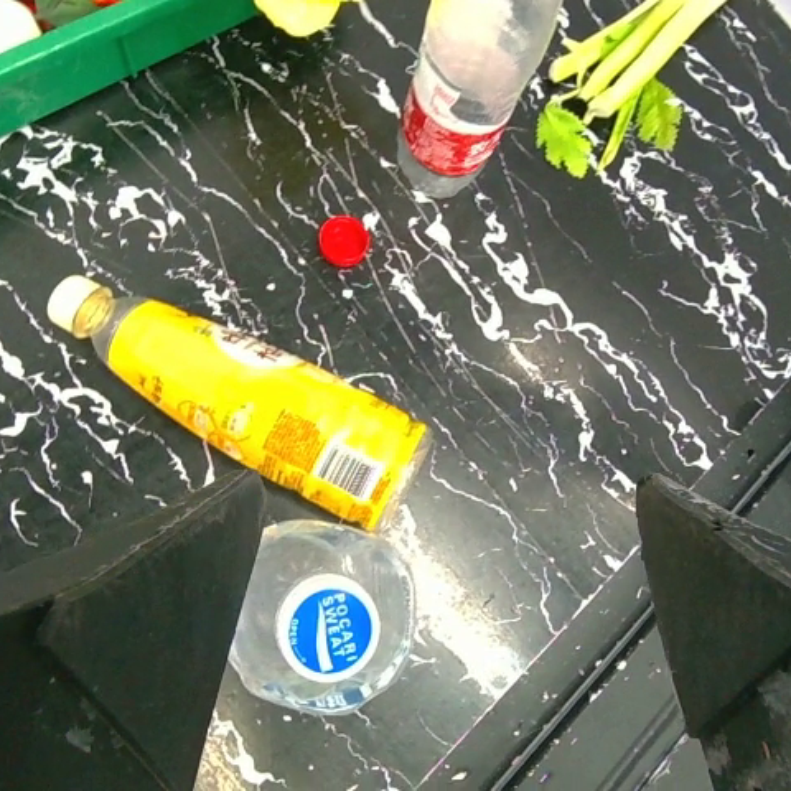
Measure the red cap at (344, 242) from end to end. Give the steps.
True span ≈ 3.3 cm
Endpoints: (325, 222), (361, 259)
Span in the image = √((361 - 325)² + (259 - 222)²) = 52 px
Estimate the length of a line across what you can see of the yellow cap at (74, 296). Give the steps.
True span ≈ 3.0 cm
Endpoints: (64, 328), (81, 276)
Span in the image = √((81 - 64)² + (328 - 276)²) = 55 px
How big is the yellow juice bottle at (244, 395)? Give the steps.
True span ≈ 21.9 cm
Endpoints: (53, 292), (408, 484)
Span in the image = √((408 - 53)² + (484 - 292)²) = 404 px
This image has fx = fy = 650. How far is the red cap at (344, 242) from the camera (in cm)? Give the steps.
Depth = focal length × true span / span in the image = 650 × 3.3 / 52 = 41.2 cm
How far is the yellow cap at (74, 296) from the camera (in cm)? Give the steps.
Depth = focal length × true span / span in the image = 650 × 3.0 / 55 = 35.5 cm
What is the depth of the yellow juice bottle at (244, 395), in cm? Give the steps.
Depth = focal length × true span / span in the image = 650 × 21.9 / 404 = 35.2 cm
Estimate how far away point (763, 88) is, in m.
0.569
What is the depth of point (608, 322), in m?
0.473
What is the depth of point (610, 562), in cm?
43.2
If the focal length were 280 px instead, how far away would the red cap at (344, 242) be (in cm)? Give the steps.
Depth = focal length × true span / span in the image = 280 × 3.3 / 52 = 17.8 cm
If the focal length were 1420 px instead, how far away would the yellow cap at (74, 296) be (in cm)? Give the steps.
Depth = focal length × true span / span in the image = 1420 × 3.0 / 55 = 77.5 cm
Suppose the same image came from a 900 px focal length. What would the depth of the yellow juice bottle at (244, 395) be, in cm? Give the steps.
Depth = focal length × true span / span in the image = 900 × 21.9 / 404 = 48.8 cm
